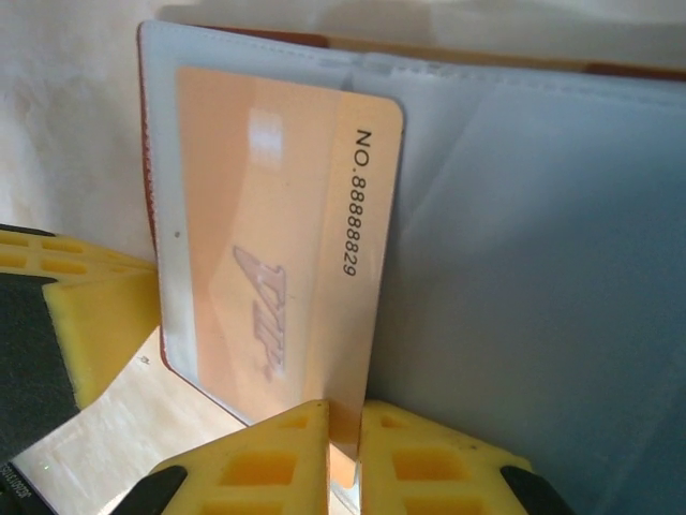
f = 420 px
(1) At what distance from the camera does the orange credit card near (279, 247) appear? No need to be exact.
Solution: I'd say 8 centimetres.
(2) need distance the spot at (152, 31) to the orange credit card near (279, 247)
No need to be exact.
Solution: That's roughly 5 centimetres.
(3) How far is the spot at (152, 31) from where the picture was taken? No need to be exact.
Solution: Approximately 9 centimetres.
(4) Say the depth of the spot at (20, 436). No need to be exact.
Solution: That's 10 centimetres.
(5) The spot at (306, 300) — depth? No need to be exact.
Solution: Roughly 8 centimetres.
